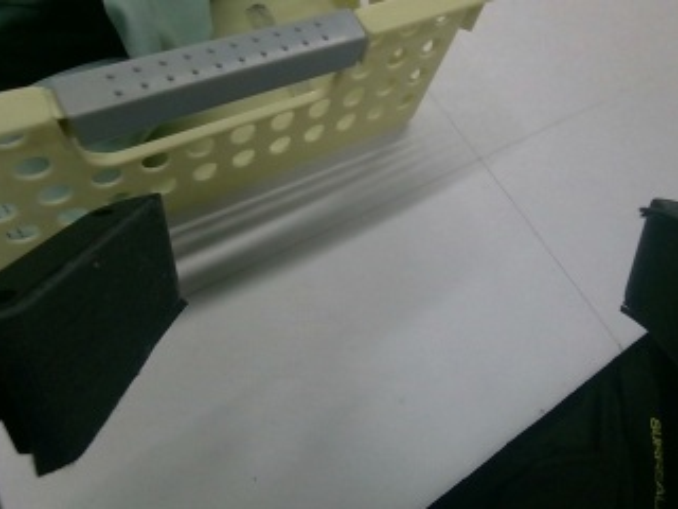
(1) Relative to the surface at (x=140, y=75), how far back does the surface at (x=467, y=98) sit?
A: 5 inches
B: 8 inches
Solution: A
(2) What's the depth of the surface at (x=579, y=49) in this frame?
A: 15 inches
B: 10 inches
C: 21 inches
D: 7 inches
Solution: B
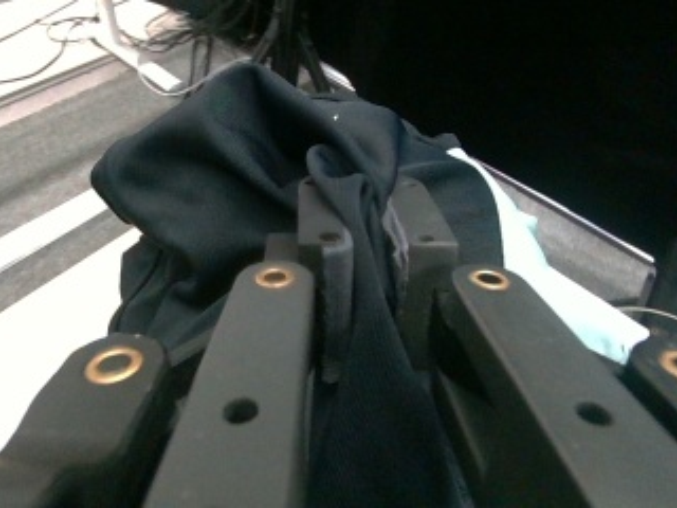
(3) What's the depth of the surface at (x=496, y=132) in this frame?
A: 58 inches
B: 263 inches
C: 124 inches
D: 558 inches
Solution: A
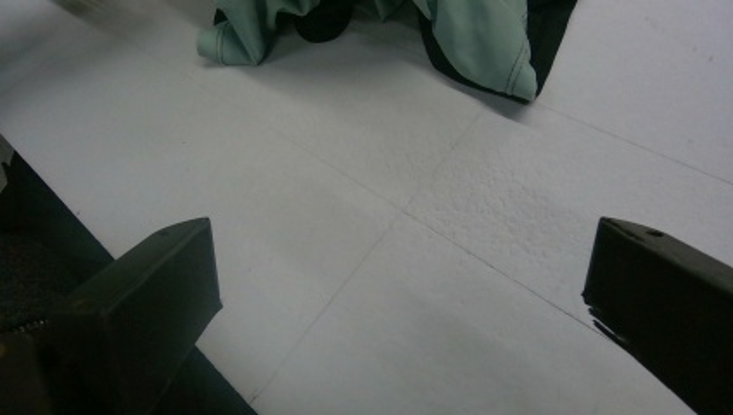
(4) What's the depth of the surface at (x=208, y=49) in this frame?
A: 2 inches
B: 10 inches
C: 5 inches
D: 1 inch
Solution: B
